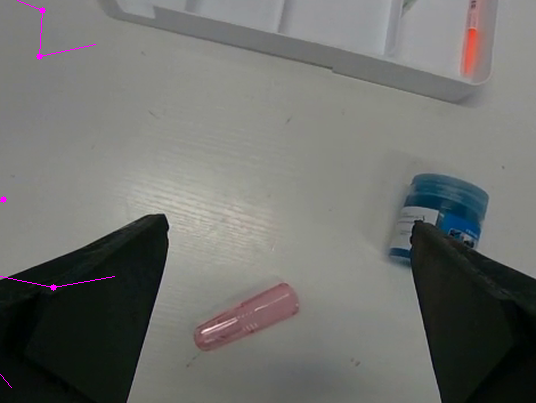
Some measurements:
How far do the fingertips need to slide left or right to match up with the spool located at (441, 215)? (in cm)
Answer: Right 10.8 centimeters.
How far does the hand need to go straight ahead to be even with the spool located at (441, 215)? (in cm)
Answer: Approximately 11.2 centimeters.
